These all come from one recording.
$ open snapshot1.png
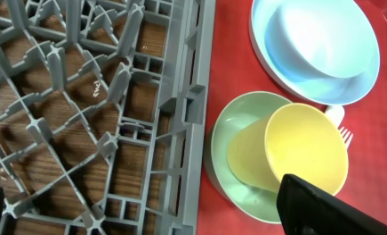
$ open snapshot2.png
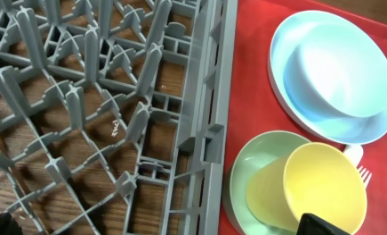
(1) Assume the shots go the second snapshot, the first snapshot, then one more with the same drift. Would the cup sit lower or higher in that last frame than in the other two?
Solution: Higher.
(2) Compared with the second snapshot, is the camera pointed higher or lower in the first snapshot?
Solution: Lower.
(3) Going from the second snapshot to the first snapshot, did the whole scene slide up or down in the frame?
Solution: Up.
